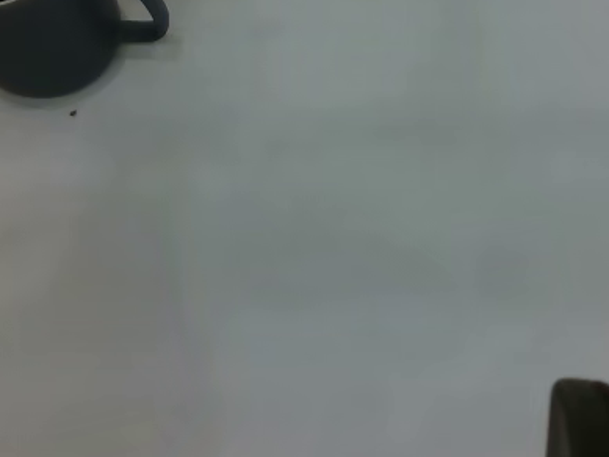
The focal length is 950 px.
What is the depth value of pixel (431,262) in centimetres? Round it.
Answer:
About 52 centimeters.
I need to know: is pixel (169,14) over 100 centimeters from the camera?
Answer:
Nope.
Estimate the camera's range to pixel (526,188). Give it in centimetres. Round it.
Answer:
About 54 centimeters.
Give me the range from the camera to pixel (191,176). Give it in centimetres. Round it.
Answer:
About 57 centimeters.
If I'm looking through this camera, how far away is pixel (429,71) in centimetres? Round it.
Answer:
About 58 centimeters.
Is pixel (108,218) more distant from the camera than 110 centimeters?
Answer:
Nope.
